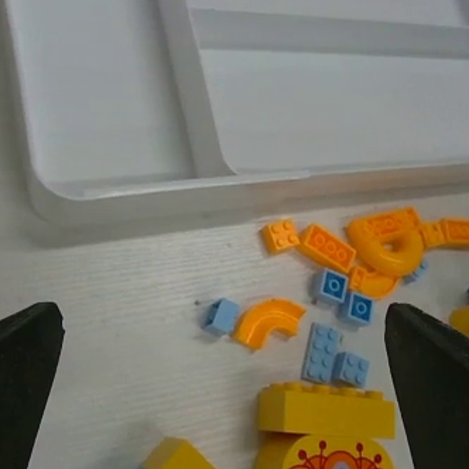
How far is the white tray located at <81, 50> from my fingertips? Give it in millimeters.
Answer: 214 mm
